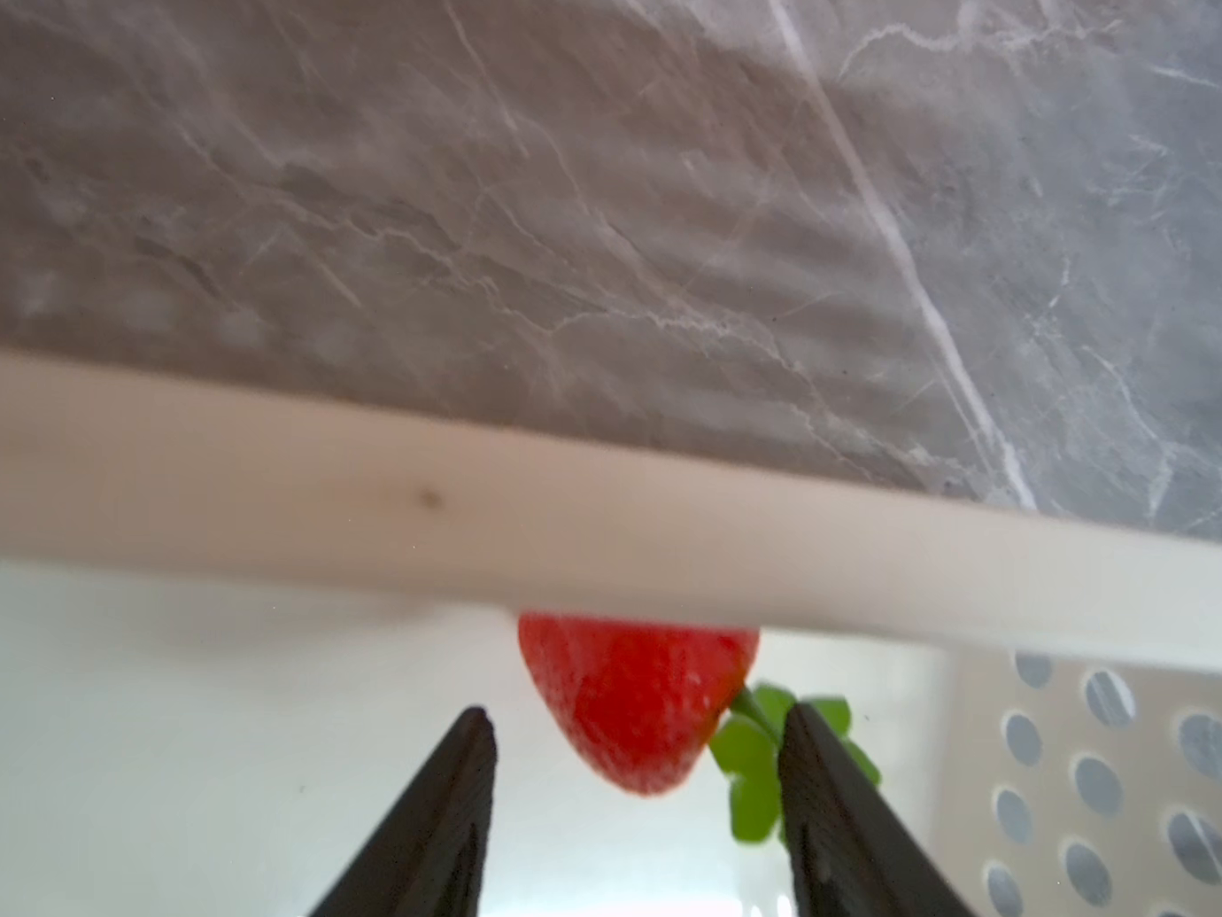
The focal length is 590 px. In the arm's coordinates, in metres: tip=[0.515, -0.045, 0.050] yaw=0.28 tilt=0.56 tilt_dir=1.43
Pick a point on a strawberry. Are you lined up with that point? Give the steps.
Strawberry: at (639, 698)
Spot straight below the gripper: (645, 738)
Gap right in the image ≈ 0.000 m
Gap up in the image ≈ 0.006 m
Image right, in the arm's axes = (cos(yaw), sin(yaw)) = (cos(0.28), sin(0.28)) = (0.961, 0.276)
Image up, in the arm's axes = (-sin(yaw), cos(yaw)) = (-0.276, 0.961)
Move = gap right · image right + gap up · image up = 0.000 · (0.961, 0.276) + 0.006 · (-0.276, 0.961) = (-0.002, 0.006) m
New position = tip + move = (0.515, -0.045) + (-0.002, 0.006) = (0.513, -0.039) m
Length of the move = √((-0.002)² + 0.006²) = 0.006 m
Lined up (within 0.02 m)? 0.006 < 0.02, so yes
